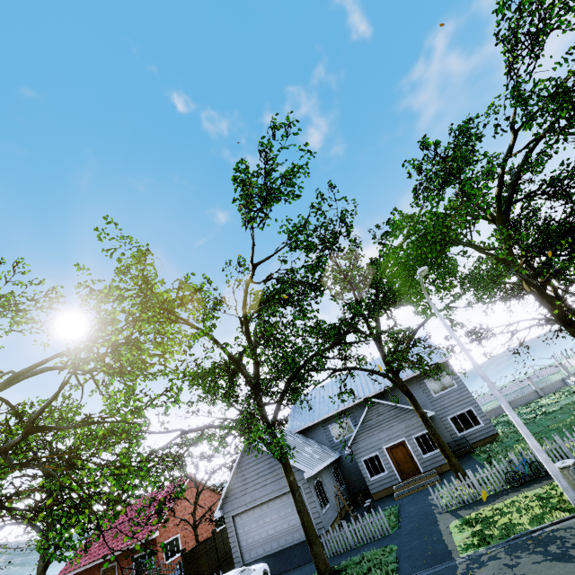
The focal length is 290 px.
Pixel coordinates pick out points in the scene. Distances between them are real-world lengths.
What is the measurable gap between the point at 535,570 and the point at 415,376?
56.7 ft

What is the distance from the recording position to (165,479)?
36.6 feet

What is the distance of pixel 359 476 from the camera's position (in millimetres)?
23047

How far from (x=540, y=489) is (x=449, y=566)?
16.9 ft

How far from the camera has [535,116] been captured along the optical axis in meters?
7.67

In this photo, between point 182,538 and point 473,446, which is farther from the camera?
point 182,538

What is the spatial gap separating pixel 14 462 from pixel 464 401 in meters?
25.9

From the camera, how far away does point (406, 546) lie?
38.0 feet

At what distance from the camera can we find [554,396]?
2625 centimetres

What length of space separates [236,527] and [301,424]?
31.2 feet

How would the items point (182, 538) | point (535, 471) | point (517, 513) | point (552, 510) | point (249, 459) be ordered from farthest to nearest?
point (182, 538), point (249, 459), point (535, 471), point (517, 513), point (552, 510)

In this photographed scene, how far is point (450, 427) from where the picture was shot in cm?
2206

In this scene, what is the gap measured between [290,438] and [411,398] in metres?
10.9

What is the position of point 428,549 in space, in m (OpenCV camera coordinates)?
(5.24, 9.76, 10.71)

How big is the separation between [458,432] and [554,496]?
1263 centimetres

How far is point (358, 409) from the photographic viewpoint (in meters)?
24.8

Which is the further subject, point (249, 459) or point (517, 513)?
point (249, 459)

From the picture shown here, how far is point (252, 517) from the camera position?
17.6 metres

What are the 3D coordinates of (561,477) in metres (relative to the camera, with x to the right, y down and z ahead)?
(9.00, 6.25, 9.46)

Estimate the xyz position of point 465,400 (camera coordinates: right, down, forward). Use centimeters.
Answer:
(1385, 876, 2233)

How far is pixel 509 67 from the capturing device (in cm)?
1032

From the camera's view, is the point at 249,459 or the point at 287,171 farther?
the point at 249,459

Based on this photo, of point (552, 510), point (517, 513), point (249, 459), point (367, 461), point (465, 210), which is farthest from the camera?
point (367, 461)
